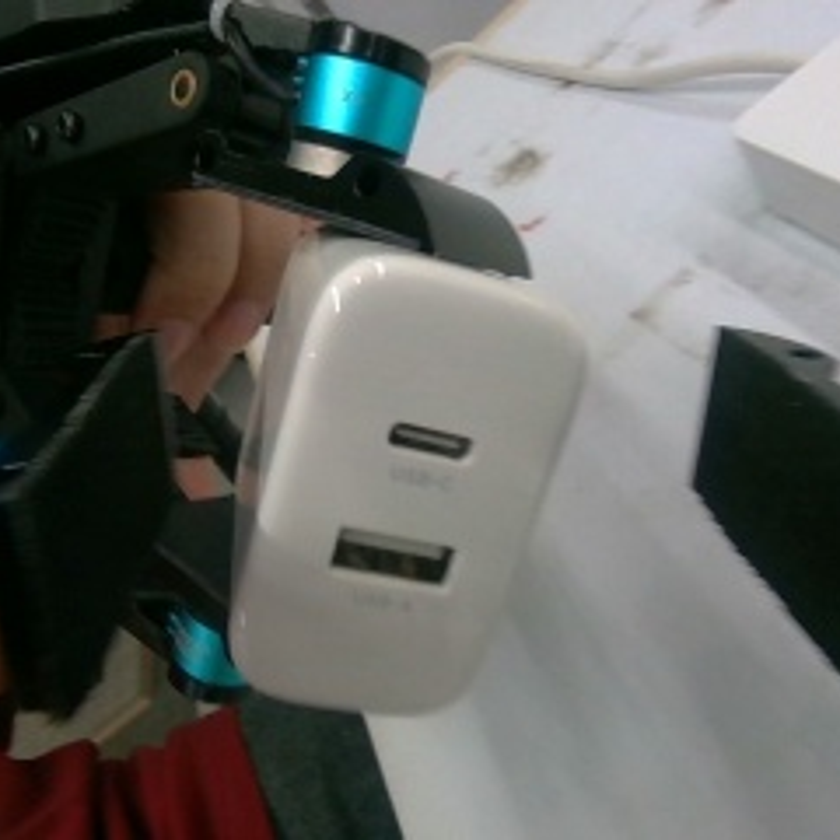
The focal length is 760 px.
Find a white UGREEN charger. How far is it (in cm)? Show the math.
Location: (421, 372)
Endpoints: (340, 705), (450, 264)
Size in pixels = sqrt((450 - 340)**2 + (705 - 264)**2) = 455 px
Actual size ~ 5.9 cm
Distance from the camera = focal length * actual size / size in pixels = 760 * 5.9 / 455 = 9.9 cm
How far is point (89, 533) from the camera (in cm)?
8.2
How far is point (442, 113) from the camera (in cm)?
46.9
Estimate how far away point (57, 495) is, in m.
0.076
